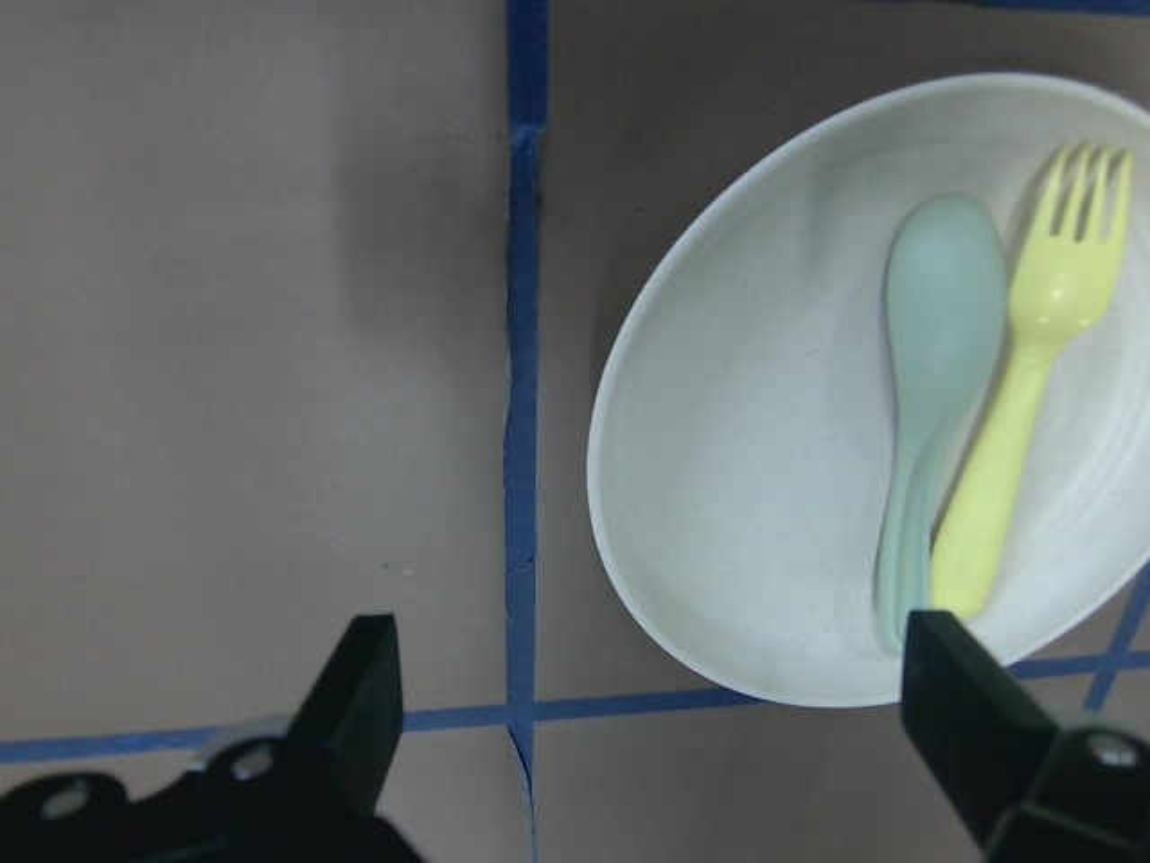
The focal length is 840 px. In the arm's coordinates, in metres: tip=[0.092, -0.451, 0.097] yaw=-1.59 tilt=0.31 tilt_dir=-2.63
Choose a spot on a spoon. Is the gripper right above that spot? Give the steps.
Spoon: at (942, 315)
Going straight down, the gripper lands at: (593, 449)
Error right in the picture ~ 0.103 m
Error up in the picture ~ 0.026 m
Picture right, in the arm's axes = (cos(yaw), sin(yaw)) = (cos(-1.59), sin(-1.59)) = (-0.019, -1.000)
Picture up, in the arm's axes = (-sin(yaw), cos(yaw)) = (1.000, -0.019)
Move = error right * picture right + error up * picture up = 0.103 * (-0.019, -1.000) + 0.026 * (1.000, -0.019) = (0.024, -0.103) m
Target = tip + move = (0.092, -0.451) + (0.024, -0.103) = (0.116, -0.554) m
Distance to move = sqrt(0.024**2 + (-0.103)**2) = 0.106 m
Lined up (within 0.02 m)? 0.106 >= 0.02, so no
